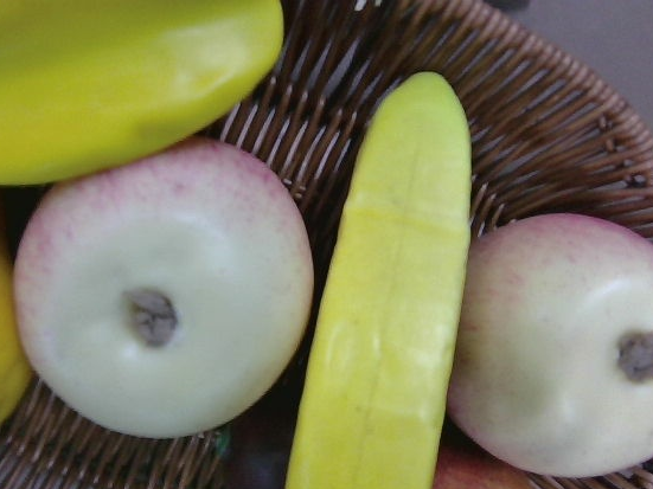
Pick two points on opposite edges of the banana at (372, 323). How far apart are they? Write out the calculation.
Physical size ~ 3.0 cm
Edge pixels: (319, 315), (455, 336)
Apparent size = sqrt((455 - 319)**2 + (336 - 315)**2) = 138 px
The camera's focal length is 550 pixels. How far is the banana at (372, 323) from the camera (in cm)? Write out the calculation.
Distance = focal length * physical size / apparent size = 550 * 3.0 / 138 = 12.0 cm
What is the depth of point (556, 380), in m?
0.144
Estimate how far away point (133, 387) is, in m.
0.126
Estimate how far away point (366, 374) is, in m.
0.118
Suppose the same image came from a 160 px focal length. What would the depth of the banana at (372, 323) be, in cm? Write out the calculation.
Distance = focal length * physical size / apparent size = 160 * 3.0 / 138 = 3.5 cm
